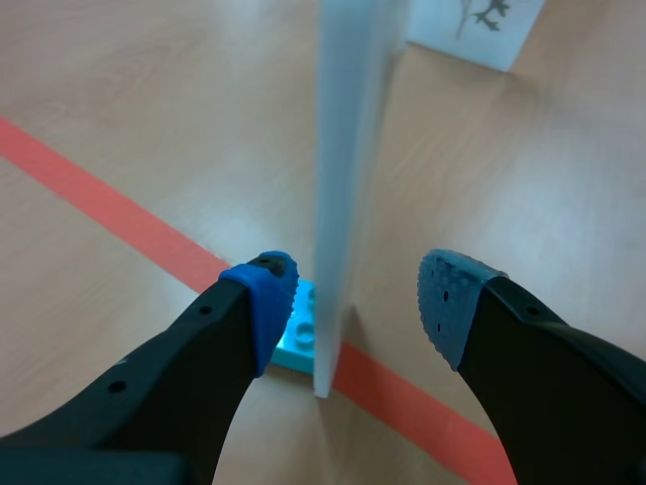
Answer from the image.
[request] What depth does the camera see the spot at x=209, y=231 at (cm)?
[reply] 19.8 centimeters.
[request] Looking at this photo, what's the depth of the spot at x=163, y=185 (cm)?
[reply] 21.3 centimeters.
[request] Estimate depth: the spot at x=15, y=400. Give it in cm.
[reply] 15.2 centimeters.
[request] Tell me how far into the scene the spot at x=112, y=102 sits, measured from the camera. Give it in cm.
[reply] 24.7 centimeters.
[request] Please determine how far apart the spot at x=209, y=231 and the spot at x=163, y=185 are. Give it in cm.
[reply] 4.2 centimeters.
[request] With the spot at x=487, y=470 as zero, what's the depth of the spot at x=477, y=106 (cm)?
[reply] 11.6 centimeters.
